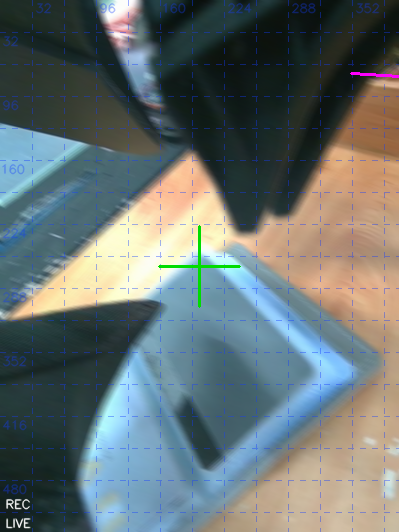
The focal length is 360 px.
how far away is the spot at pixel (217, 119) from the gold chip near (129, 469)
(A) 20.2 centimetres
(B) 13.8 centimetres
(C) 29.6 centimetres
B
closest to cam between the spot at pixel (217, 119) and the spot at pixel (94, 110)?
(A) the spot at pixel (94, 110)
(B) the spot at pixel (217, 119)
A
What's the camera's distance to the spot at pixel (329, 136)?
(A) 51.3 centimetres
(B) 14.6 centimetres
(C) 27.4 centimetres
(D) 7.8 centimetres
B
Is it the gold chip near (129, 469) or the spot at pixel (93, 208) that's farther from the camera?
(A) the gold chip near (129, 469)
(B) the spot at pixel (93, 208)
B
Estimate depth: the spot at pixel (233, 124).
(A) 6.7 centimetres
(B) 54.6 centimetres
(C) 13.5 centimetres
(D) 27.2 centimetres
C
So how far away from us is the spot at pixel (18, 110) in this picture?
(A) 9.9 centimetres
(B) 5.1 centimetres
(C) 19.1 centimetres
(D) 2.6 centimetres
A
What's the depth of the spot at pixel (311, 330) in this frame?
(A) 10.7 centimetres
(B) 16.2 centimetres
B
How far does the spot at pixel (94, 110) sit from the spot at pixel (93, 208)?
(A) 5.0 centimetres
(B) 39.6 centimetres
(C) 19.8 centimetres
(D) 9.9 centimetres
C
